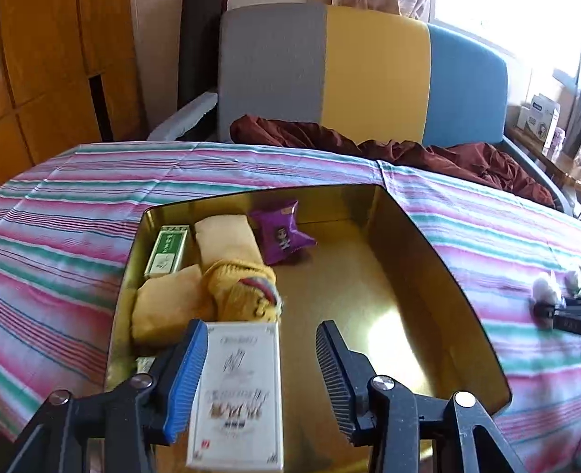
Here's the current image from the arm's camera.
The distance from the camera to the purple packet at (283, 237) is 297 millimetres.
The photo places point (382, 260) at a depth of 312 millimetres.
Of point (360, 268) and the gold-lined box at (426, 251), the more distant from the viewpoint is point (360, 268).
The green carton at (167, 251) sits 265 millimetres from the camera.
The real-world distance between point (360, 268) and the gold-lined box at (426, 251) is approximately 75 millimetres.
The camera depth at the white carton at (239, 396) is 142 millimetres.
